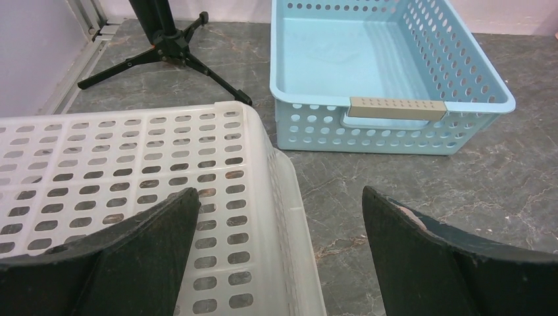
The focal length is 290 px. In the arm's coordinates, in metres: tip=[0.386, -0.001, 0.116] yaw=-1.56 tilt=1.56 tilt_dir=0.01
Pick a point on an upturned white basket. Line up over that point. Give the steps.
Upturned white basket: pixel (131, 151)
Going straight down, the gripper lands at: (279, 197)
Gap right in the picture: about -0.087 m
Gap up in the picture: about 0.028 m
Picture right, in the arm's axes = (cos(yaw), sin(yaw)) = (cos(-1.56), sin(-1.56)) = (0.011, -1.000)
Picture up, in the arm's axes = (-sin(yaw), cos(yaw)) = (1.000, 0.011)
Move = gap right * picture right + gap up * picture up = -0.087 * (0.011, -1.000) + 0.028 * (1.000, 0.011) = (0.027, 0.087) m
Goal = tip + move = (0.386, -0.001) + (0.027, 0.087) = (0.413, 0.086) m
Distance to move = sqrt(0.027^2 + 0.087^2) = 0.091 m
Lined up to begin with (within 0.02 m)? 0.091 >= 0.02, so no
